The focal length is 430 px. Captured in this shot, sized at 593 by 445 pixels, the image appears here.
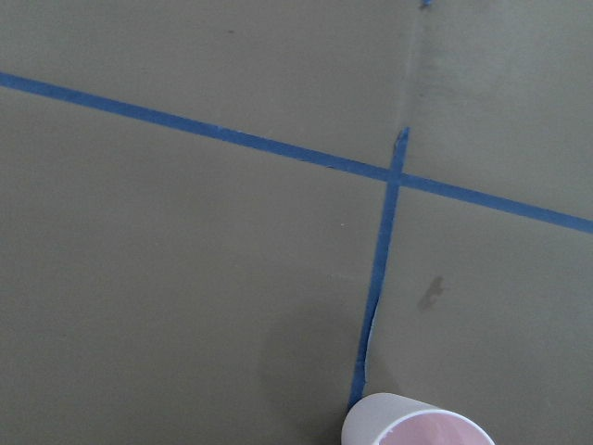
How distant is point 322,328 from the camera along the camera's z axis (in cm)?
30.0

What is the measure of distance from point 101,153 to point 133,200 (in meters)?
0.041

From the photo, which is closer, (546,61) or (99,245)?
(99,245)

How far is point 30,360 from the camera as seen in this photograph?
0.275m

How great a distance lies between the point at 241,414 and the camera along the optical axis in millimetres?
286

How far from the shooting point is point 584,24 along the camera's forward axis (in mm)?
364

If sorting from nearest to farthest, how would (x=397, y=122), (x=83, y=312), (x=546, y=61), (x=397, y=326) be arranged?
(x=83, y=312), (x=397, y=326), (x=397, y=122), (x=546, y=61)

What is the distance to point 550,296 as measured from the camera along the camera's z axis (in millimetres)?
323

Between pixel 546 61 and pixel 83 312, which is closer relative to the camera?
pixel 83 312

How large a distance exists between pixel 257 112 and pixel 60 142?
138 mm

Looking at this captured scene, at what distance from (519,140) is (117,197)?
0.306 metres

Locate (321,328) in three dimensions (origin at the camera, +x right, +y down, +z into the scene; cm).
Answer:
(1.7, 7.2, 30.0)

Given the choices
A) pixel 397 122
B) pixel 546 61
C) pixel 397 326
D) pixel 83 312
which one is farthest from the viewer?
pixel 546 61

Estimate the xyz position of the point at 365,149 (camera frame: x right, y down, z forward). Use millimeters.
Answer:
(51, -56, 323)

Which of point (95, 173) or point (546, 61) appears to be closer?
point (95, 173)

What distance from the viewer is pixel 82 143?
29.9 centimetres

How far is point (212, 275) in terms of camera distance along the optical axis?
0.973 ft

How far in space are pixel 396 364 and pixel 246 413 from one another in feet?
0.354

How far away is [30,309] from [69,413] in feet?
0.236

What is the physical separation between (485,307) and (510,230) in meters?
0.062

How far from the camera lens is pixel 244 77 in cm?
32.0

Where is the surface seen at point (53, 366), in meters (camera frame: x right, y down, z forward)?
(-0.157, 0.091, 0.276)

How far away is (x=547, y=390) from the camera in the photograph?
0.312 metres
